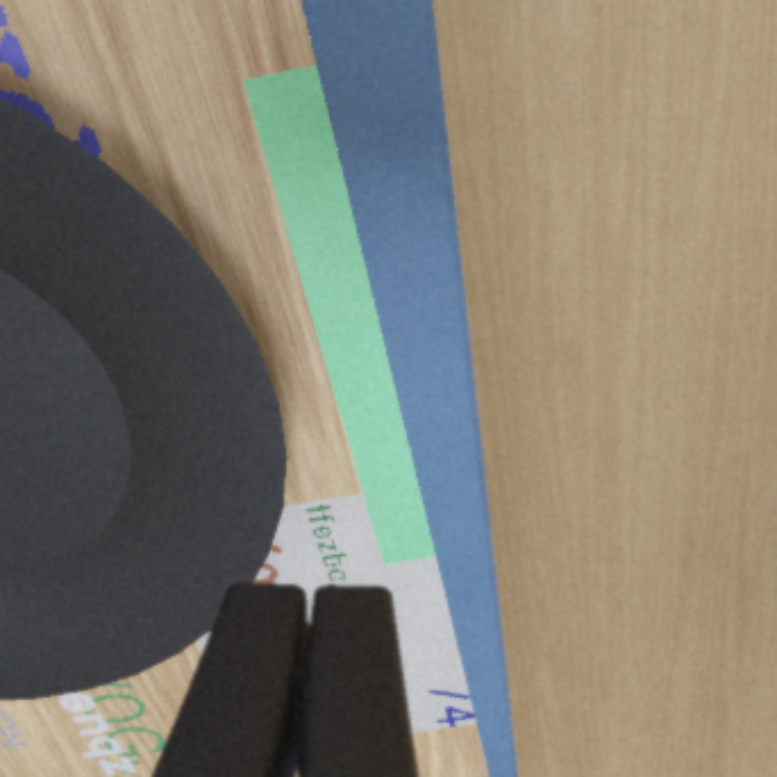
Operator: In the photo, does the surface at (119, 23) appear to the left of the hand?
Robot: Yes
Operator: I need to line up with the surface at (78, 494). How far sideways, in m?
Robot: From here, 0.086 m left.
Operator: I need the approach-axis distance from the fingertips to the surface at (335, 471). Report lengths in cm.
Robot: 13.0 cm.
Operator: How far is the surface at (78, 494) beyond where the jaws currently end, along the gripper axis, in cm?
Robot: Approximately 12.4 cm.
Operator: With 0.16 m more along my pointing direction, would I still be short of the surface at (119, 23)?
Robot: No
